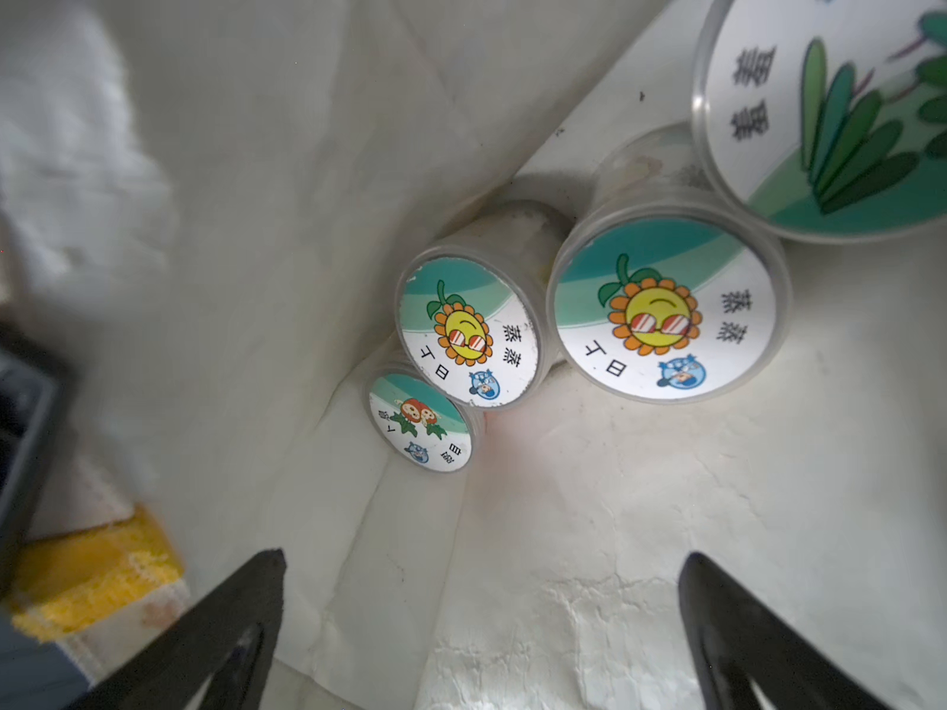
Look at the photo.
If the left side of the image is trimmed away right up to the gripper, is the plant jar at 892,110 removed?

no

For a time-of-flight sensor at the lens, would the tiny jar at 420,432 or the plant jar at 892,110 return its echo later? Answer the plant jar at 892,110 or the tiny jar at 420,432.

the tiny jar

After rotating this photo by 180 degrees, is the small sunflower jar at 468,334 to the left or right of the plant jar at 892,110?

right

From the camera's view, which side of the small sunflower jar at 468,334 should I push, left or right, to slide it toward the big sunflower jar at 668,314?

left

Measuring distance in pixels from the image's bottom edge, which of the big sunflower jar at 668,314 or the plant jar at 892,110 is farther?

the plant jar

Tap the tiny jar at 420,432 on its right side, camera view. Does the tiny jar at 420,432 end up farther or closer, relative to the big sunflower jar at 668,314?

farther

